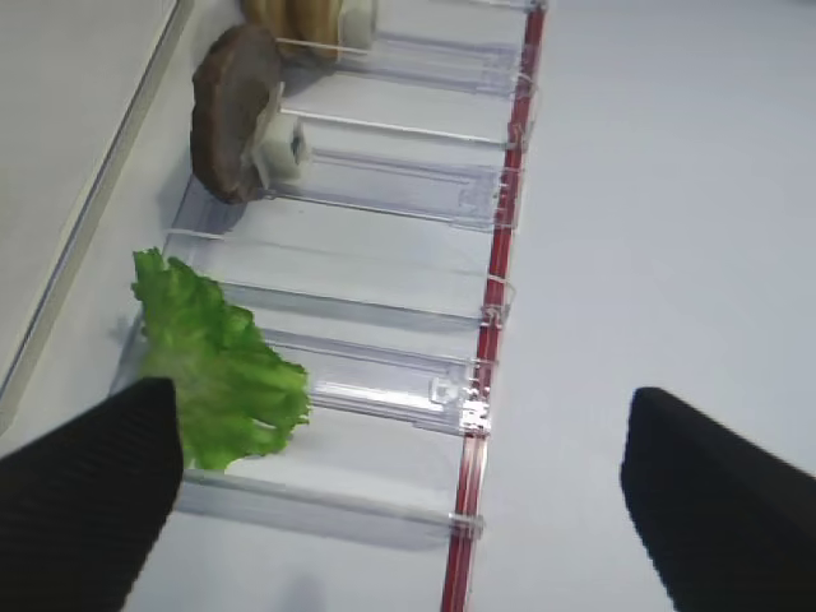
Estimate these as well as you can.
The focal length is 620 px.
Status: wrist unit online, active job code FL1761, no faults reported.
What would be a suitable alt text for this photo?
A leafy green piece and a brown mushroom-like item on a clear plastic rack over a white surface.
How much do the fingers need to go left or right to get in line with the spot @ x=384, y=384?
0.5 in left
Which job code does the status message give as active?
FL1761
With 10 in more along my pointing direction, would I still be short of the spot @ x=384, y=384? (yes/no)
no
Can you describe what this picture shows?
Seen between two dark gripper fingers, a clear rack with a red strip along one side holds a frilly green leaf and a brown-capped, mushroom-like item, with another brownish item at the top edge.
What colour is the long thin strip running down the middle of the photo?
Red
